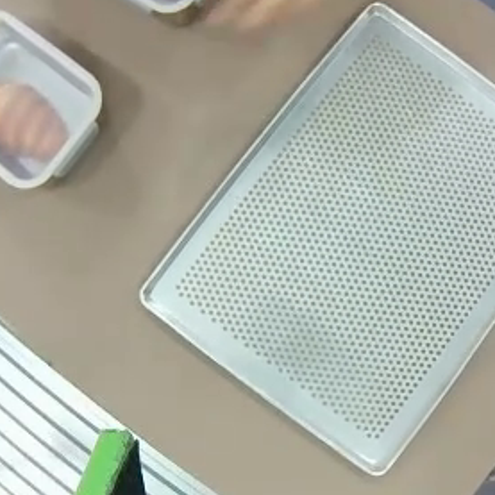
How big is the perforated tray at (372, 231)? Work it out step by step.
Physical size ≈ 40.8 cm
Edge pixels: (256, 390), (489, 80)
Size in pixels = sqrt((489 - 256)^2 + (390 - 80)^2) = 388 px
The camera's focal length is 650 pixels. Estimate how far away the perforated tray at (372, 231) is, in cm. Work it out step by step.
Depth = focal length * physical size / size in pixels = 650 * 40.8 / 388 = 68.4 cm
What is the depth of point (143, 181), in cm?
64.8
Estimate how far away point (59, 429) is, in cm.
75.6
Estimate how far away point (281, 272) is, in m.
0.647
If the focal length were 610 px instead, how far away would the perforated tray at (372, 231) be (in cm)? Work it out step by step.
Depth = focal length * physical size / size in pixels = 610 * 40.8 / 388 = 64.1 cm
